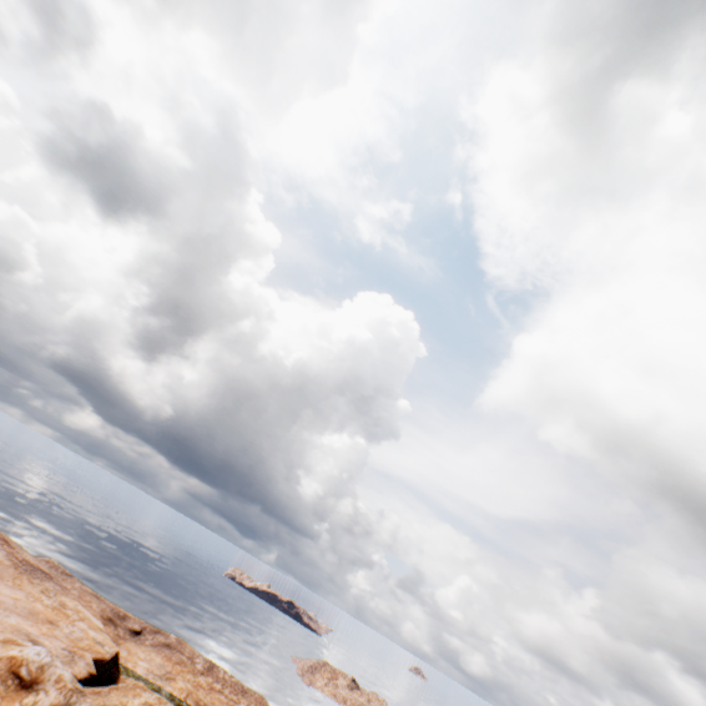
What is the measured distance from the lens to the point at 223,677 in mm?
42827

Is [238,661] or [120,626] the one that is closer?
[120,626]

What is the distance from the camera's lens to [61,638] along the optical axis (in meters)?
26.4

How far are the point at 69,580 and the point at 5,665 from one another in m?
21.3

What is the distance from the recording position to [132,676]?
31890 millimetres

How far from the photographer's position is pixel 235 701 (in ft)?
132

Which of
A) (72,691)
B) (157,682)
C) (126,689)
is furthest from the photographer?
(157,682)

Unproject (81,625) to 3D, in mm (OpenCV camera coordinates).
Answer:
(-20400, 20281, 29990)

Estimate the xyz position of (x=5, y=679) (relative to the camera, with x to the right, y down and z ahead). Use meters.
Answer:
(-16.33, 15.20, 18.78)

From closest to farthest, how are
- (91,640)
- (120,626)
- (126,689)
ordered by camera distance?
(126,689), (91,640), (120,626)

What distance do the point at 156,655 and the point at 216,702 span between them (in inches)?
283

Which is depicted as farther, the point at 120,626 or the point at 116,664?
the point at 120,626

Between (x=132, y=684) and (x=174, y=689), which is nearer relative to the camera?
(x=132, y=684)

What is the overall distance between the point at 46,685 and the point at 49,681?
7.5 inches

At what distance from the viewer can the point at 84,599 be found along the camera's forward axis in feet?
116

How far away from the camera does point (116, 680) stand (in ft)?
94.3

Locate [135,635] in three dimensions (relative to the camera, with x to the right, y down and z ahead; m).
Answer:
(-21.25, 27.27, 38.93)

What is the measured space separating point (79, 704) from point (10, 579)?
14.4 meters

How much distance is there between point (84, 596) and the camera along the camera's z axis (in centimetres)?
3584

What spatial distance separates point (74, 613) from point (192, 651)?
17553 millimetres

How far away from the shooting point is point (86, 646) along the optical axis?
2756 cm

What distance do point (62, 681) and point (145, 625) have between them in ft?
82.4

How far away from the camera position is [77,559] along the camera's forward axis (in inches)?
3102
